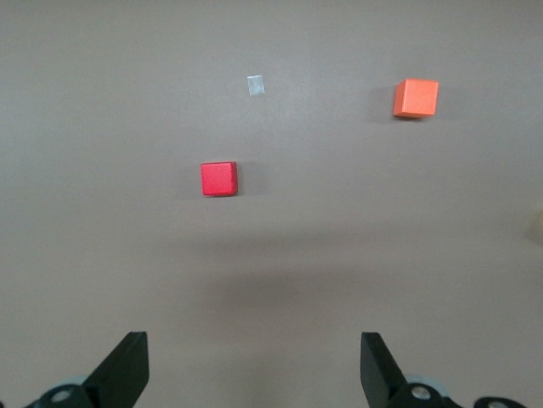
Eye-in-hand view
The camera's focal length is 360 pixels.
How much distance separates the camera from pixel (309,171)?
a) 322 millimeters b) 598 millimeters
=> b
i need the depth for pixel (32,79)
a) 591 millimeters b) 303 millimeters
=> a
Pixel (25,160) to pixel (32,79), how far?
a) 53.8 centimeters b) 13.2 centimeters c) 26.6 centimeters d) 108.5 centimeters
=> b
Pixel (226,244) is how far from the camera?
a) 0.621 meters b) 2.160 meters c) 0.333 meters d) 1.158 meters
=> a
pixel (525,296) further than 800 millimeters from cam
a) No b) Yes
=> a
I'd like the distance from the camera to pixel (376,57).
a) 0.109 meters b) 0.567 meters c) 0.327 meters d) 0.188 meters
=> b
